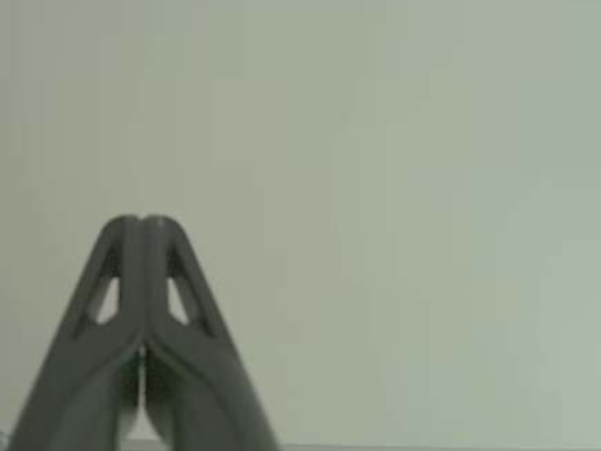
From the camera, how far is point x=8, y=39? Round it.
55 cm
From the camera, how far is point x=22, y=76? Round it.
57 cm
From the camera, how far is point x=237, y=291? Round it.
74 cm
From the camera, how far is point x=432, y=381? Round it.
84 cm
